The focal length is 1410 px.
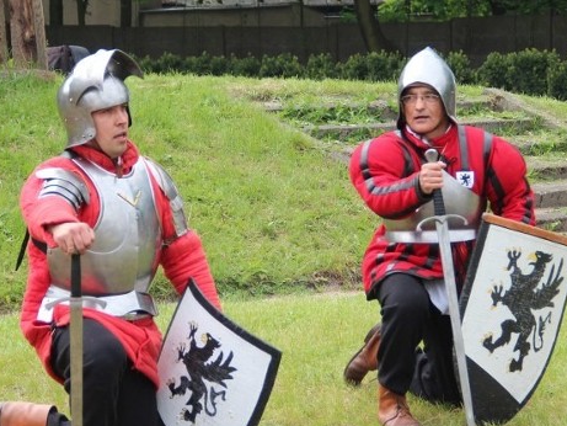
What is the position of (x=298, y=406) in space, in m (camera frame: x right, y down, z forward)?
(0.07, 0.89, 6.47)

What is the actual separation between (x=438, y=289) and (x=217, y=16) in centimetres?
2539

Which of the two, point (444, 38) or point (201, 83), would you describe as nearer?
point (201, 83)

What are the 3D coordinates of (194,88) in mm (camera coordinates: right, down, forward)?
(-853, -1202, 13570)

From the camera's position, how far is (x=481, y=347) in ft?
18.8

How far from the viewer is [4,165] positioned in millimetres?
11093

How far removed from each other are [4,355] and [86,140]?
8.57 ft

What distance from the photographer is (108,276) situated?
5.17 m

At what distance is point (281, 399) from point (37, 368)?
139 cm

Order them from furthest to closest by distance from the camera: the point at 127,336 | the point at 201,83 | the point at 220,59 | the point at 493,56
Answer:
the point at 220,59 > the point at 493,56 > the point at 201,83 > the point at 127,336

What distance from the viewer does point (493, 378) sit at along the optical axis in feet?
19.0

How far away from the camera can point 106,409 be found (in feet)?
16.5

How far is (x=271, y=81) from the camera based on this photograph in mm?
14364

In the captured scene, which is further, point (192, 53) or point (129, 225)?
point (192, 53)

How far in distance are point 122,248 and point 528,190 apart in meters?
1.92

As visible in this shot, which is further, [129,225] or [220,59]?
[220,59]

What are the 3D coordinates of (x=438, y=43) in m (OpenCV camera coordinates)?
(2.99, -3.26, 27.22)

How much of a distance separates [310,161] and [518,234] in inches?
258

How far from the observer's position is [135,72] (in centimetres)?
546

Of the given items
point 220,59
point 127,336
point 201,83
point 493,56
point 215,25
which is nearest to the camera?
point 127,336

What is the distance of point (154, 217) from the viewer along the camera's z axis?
5274 millimetres

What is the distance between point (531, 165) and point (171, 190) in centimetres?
804

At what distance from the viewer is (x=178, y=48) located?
28.1m
